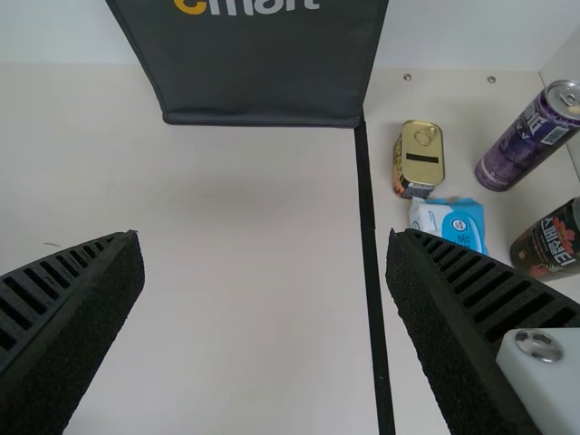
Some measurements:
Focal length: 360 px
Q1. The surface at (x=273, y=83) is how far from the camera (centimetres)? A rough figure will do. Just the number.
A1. 48

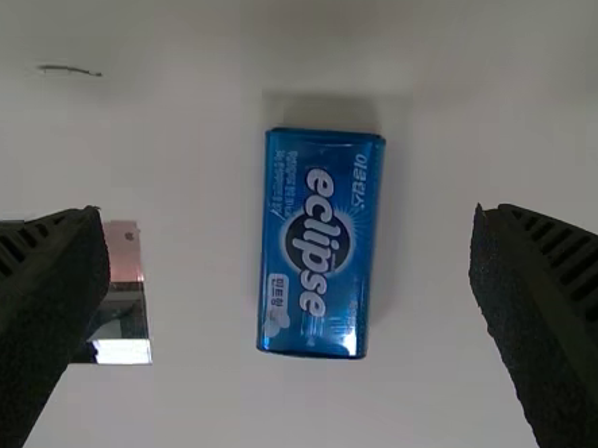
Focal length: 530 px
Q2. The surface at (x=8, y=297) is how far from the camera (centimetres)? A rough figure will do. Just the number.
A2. 9

